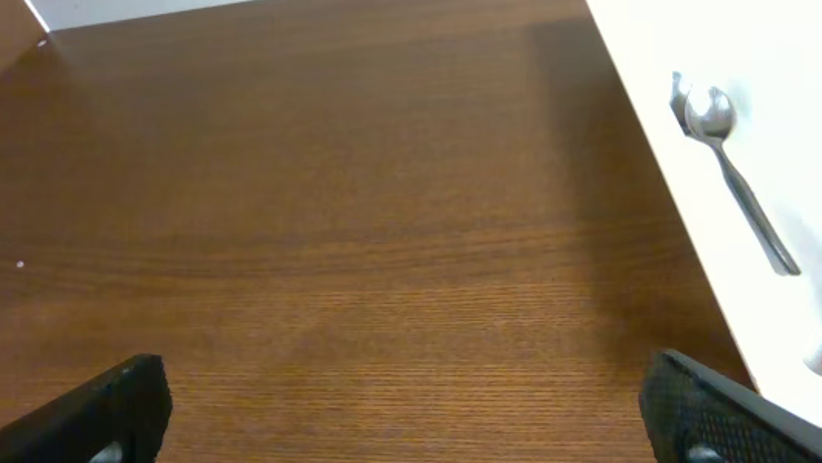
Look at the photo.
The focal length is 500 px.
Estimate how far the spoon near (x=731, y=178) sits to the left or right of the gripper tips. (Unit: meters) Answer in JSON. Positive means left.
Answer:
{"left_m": -0.19}
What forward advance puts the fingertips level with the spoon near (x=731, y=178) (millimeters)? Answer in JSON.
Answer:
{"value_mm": 192}
